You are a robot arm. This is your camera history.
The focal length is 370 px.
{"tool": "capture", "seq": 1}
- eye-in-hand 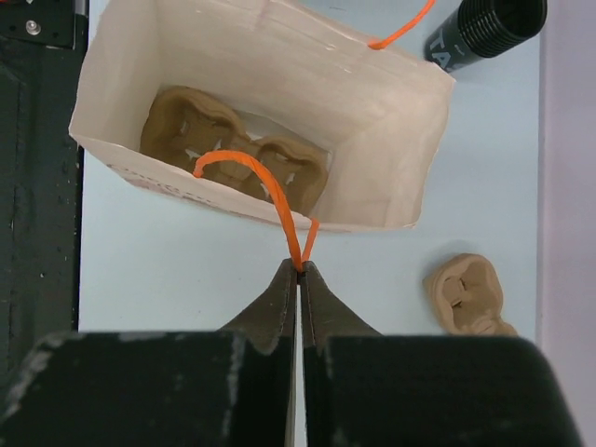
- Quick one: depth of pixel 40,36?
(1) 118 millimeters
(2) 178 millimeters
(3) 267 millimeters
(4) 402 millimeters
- 4
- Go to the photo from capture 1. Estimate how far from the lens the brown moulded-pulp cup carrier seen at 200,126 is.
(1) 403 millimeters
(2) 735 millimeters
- 1
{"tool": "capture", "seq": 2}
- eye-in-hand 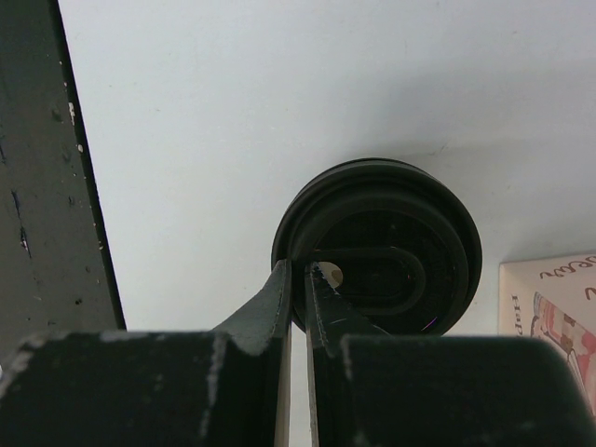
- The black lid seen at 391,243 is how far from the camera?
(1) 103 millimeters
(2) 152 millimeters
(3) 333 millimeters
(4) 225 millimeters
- 2
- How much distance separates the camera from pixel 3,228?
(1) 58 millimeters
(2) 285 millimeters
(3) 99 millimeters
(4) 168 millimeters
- 2
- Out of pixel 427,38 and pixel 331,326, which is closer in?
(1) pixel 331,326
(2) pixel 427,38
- 1
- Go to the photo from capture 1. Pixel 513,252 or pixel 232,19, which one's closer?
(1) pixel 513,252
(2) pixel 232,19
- 2
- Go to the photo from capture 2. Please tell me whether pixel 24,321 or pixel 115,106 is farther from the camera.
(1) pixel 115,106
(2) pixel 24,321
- 2
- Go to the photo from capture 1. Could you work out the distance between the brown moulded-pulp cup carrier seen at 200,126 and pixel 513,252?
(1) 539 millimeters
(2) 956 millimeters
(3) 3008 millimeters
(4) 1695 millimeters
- 1
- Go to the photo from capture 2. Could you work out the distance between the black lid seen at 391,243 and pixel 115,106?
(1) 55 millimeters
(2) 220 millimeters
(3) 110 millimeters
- 2
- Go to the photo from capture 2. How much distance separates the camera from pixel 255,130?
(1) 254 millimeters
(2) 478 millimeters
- 1
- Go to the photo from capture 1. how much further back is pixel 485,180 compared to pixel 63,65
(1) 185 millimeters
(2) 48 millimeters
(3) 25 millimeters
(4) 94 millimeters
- 1
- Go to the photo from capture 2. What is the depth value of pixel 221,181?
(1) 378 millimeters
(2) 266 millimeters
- 2
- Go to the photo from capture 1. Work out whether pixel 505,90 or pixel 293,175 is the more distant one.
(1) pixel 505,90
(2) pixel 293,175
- 1
